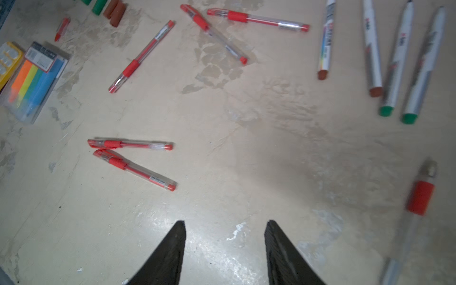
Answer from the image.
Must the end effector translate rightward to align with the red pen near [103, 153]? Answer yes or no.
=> No
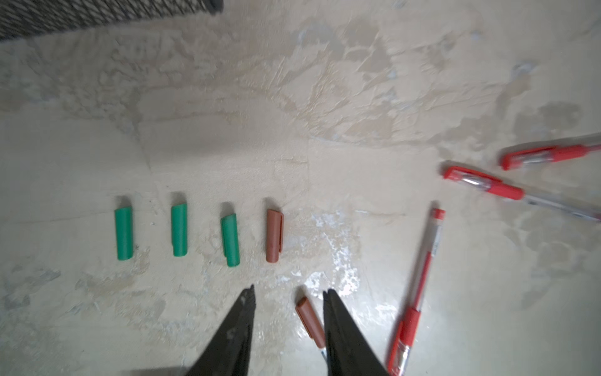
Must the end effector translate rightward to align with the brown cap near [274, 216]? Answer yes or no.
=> No
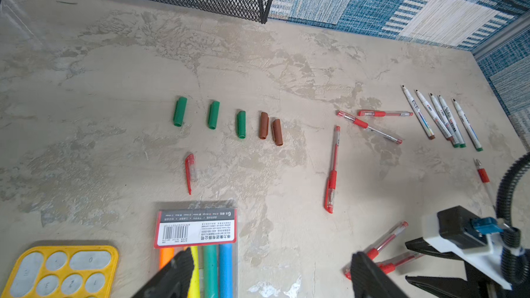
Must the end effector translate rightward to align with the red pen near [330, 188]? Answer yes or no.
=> Yes
